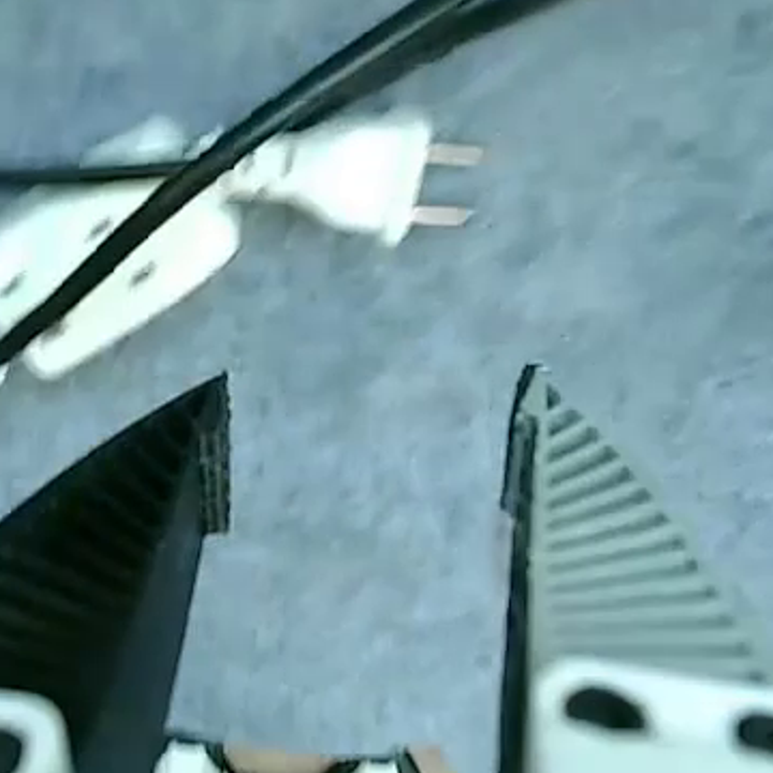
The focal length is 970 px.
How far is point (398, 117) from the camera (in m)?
0.182
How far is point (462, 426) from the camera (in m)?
0.219
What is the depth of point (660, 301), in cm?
20.2
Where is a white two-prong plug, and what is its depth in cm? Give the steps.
Location: (351, 170)
Opposite edges: (338, 228), (371, 119)
Size in pixels = √((371 − 338)² + (228 − 119)²) = 114 px
True size ≈ 2.1 cm
Depth = focal length × true size ÷ size in pixels = 970 × 2.1 ÷ 114 = 17.9 cm
